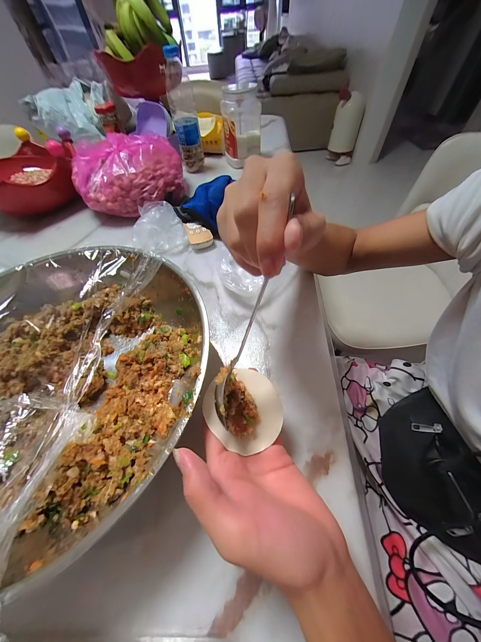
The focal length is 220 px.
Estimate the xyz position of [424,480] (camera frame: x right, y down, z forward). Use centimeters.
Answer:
(27.7, 24.0, 33.0)

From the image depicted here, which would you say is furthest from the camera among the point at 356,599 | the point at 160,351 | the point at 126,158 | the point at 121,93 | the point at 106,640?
the point at 121,93

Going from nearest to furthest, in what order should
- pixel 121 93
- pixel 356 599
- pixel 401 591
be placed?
pixel 356 599 < pixel 401 591 < pixel 121 93

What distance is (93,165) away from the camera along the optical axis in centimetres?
46.1

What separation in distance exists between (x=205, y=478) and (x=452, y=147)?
1.077 metres

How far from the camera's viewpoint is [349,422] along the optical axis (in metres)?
0.465

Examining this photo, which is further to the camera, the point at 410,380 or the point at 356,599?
the point at 410,380

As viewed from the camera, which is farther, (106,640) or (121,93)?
(121,93)

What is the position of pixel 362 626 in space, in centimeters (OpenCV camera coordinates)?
(6.7, 16.8, 12.1)

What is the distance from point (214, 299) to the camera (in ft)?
1.193

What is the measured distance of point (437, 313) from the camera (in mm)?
628

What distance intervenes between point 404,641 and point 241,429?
1.439 ft

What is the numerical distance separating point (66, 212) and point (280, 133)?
946mm

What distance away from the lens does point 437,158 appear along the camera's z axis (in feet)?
2.303

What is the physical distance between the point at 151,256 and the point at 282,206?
0.222m

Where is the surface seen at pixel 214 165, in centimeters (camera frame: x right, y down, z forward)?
(-7.7, -46.3, 65.1)

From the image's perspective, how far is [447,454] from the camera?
326 mm

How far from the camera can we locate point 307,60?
189.1 centimetres

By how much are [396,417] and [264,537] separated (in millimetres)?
388

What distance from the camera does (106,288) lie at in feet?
1.103

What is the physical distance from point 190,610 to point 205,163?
0.854m

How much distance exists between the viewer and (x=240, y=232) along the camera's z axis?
14.5cm

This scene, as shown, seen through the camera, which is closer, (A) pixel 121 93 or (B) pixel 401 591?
(B) pixel 401 591
